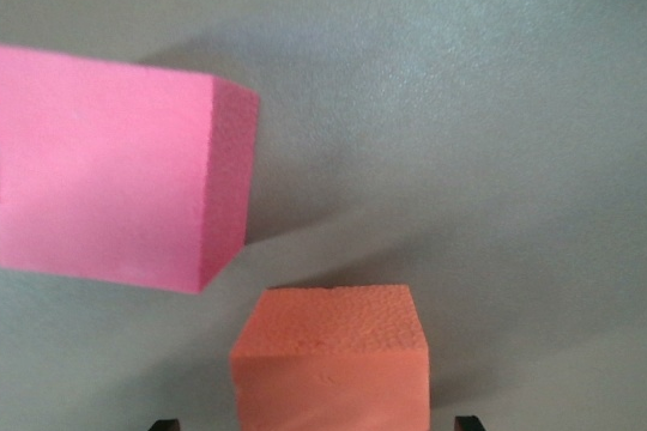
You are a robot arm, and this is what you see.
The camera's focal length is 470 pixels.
If a scanner read this picture from top to bottom, which of the pink block at column 124, row 159 or the orange block at column 331, row 360 would get scanned first?
the pink block
Suppose the pink block at column 124, row 159 moved straight down the image without any sideways drift. Would it end up in the right half of the frame?
no
Sweeping across the image from its left edge, which of the orange block at column 331, row 360 or the pink block at column 124, row 159 would the gripper draw level with first?
the pink block
